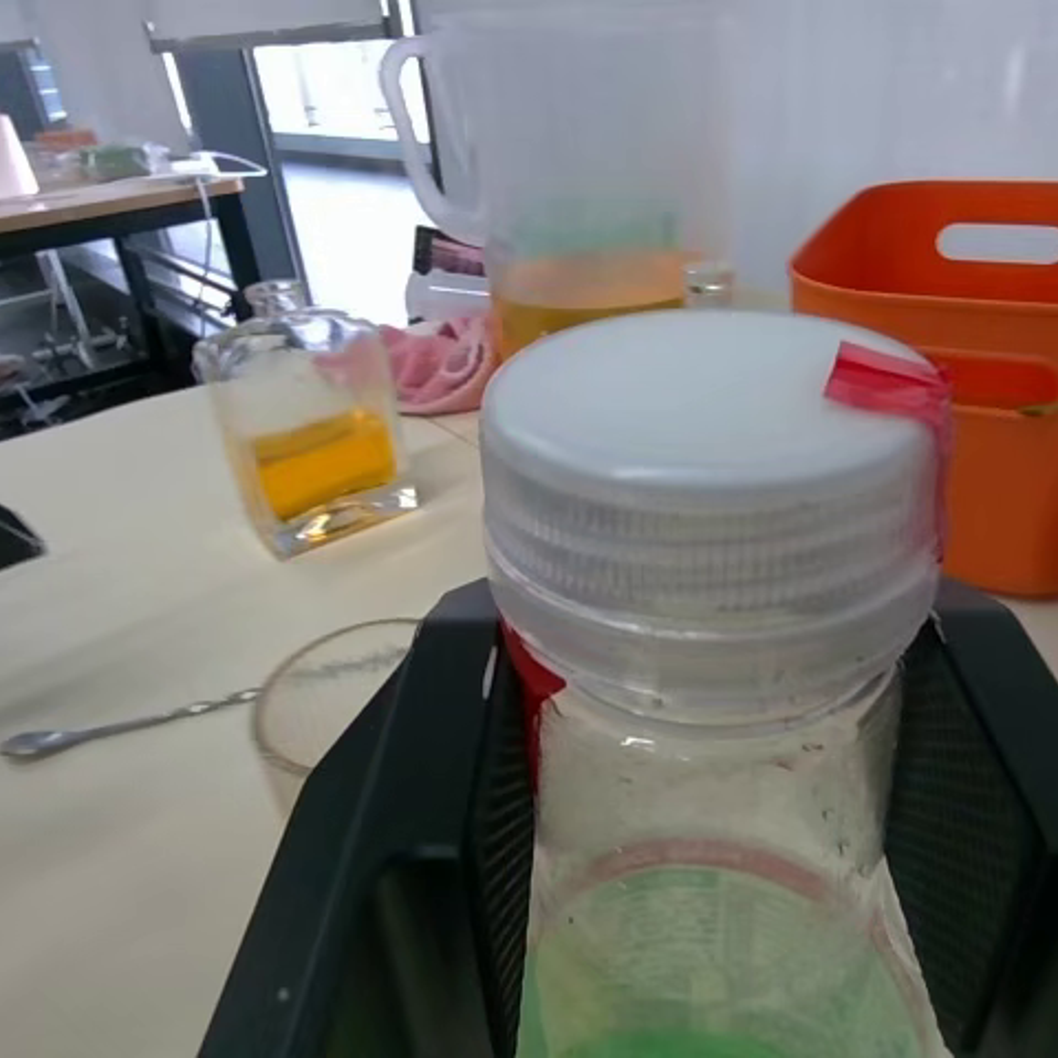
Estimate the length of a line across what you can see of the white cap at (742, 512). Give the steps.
Real span ≈ 3.4 cm
Edge pixels: (485, 518), (932, 509)
Apparent span = √((932 − 485)² + (518 − 509)²) = 447 px
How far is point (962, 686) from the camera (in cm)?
6.5
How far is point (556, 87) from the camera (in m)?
0.511
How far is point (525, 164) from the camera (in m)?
0.543
